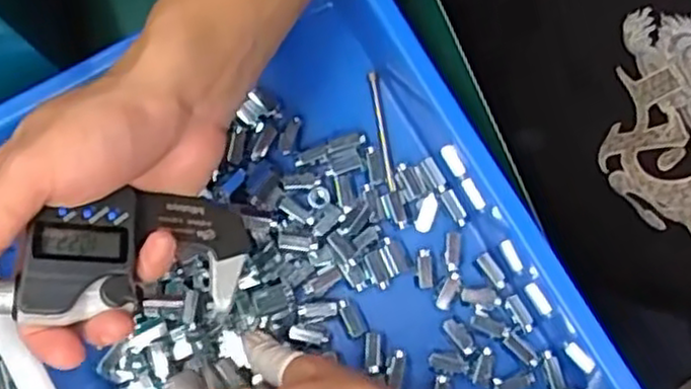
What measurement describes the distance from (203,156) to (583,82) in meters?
0.25

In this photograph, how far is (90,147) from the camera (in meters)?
0.27

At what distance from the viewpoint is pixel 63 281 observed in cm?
28.4

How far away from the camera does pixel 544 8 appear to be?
0.49m

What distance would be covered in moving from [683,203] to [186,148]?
0.770ft

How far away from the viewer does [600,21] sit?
0.40m

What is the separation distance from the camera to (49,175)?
0.27 meters

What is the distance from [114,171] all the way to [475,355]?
218 millimetres

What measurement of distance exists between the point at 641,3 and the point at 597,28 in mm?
62

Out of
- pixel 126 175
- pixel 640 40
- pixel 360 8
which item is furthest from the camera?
pixel 360 8

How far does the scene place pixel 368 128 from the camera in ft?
1.39

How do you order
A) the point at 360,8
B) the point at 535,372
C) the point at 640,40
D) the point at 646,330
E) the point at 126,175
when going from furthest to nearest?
the point at 646,330 > the point at 360,8 > the point at 535,372 > the point at 640,40 > the point at 126,175

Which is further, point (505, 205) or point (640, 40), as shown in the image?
point (505, 205)

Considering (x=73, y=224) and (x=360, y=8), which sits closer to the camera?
(x=73, y=224)

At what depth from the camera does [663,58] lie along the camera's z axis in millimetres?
350

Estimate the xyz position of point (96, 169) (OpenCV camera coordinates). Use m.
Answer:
(-0.093, -0.009, 0.276)

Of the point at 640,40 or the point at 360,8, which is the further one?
the point at 360,8

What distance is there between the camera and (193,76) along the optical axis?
11.68 inches

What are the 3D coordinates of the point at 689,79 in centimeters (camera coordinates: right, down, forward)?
(15.9, -5.3, 34.1)

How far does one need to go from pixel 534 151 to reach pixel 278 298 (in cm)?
20.9

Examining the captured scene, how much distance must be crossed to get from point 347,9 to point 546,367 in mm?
236

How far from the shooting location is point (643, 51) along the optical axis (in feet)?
1.19

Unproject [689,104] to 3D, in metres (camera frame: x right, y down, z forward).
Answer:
(0.166, -0.043, 0.357)
